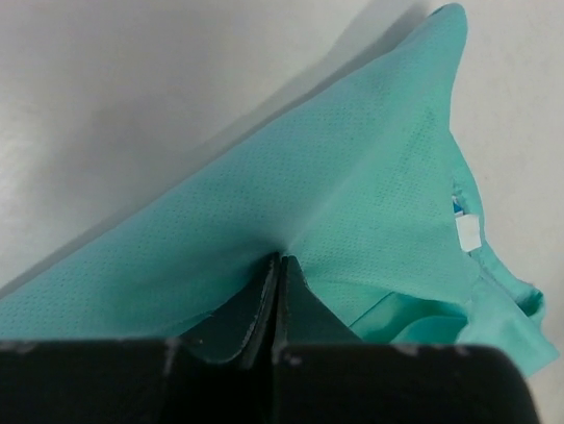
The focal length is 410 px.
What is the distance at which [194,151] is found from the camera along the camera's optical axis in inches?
5.25

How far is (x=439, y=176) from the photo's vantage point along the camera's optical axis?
164 millimetres

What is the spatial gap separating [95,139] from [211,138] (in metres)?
0.035

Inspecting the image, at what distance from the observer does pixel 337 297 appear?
16.3cm

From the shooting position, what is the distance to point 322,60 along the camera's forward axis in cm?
14.3

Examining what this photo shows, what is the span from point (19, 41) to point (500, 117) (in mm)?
187

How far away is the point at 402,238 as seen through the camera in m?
0.162

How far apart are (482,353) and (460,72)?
0.166 meters

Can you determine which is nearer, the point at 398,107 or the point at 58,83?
the point at 58,83

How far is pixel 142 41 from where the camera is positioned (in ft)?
0.391

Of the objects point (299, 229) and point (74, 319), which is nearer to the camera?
point (74, 319)

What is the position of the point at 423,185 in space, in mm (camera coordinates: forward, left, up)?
(161, -56, 10)

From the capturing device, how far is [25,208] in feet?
0.387

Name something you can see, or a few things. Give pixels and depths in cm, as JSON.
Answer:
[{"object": "white neck tag", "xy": [467, 232], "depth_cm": 18.6}]

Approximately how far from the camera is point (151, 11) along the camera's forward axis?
0.388ft

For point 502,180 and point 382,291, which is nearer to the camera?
point 382,291

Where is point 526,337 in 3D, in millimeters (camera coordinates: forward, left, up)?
(226, -140, -71)
